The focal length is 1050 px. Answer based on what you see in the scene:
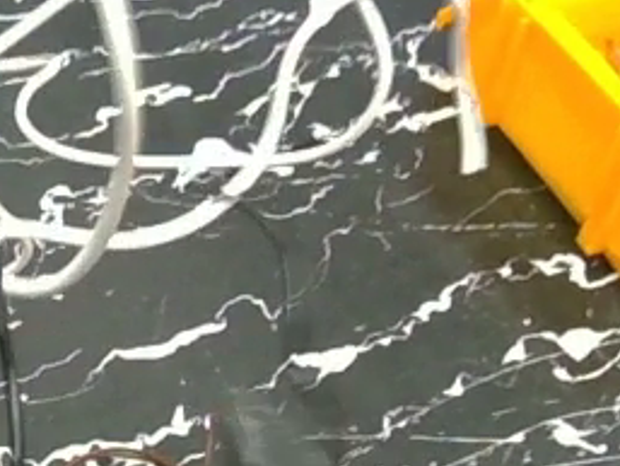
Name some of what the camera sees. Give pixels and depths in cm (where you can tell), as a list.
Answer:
- yellow bin [568,134]: 49.6 cm
- thin black cable [13,402]

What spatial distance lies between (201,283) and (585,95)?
18.5 centimetres

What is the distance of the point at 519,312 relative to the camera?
47.5 cm

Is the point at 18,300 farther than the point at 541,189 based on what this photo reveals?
No

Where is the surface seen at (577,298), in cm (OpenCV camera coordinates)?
(11.6, 3.0, 48.6)

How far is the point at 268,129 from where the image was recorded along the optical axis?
0.520 m

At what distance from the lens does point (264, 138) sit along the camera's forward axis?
516 mm

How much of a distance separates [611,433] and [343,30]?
26.6 cm

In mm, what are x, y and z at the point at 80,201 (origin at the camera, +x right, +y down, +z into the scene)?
(-109, -15, 486)

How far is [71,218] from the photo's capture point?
1.565 feet

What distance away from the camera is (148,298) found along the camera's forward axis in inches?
17.82

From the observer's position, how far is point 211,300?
0.456 metres

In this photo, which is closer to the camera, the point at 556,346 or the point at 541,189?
the point at 556,346

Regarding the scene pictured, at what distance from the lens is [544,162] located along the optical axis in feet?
1.703

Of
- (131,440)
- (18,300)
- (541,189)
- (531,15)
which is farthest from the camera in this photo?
(541,189)

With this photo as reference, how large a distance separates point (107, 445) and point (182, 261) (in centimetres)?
10.0

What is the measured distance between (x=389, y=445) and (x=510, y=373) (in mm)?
66

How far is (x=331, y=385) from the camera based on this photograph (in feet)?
1.429
